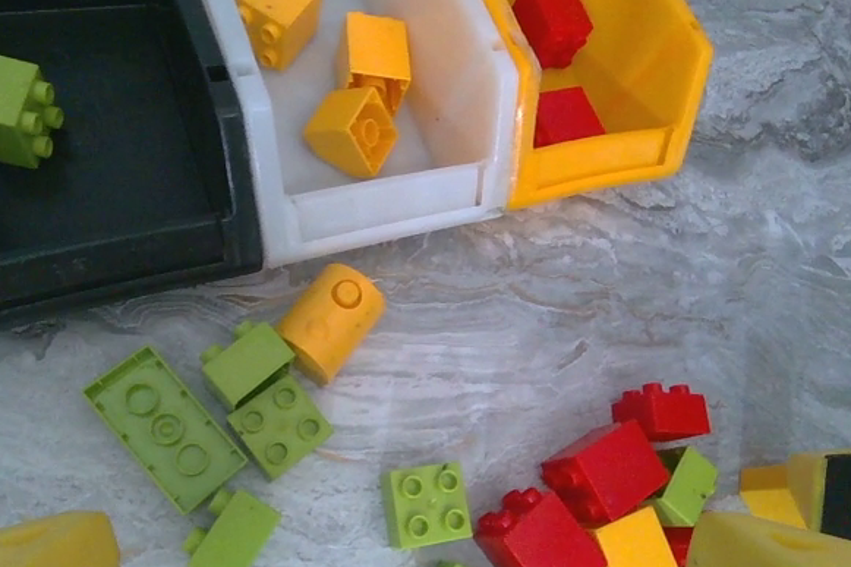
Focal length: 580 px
Question: Suppose two copies of the black container at pixel (141, 204) slid sideways at the same speed in opposite directions. Which way, left or right, is the one that exits the photo first going?
Answer: left

Question: With the gripper at the image centre, which of its sides is more likely to bump the black container at pixel (141, 204), left or right?
Answer: left

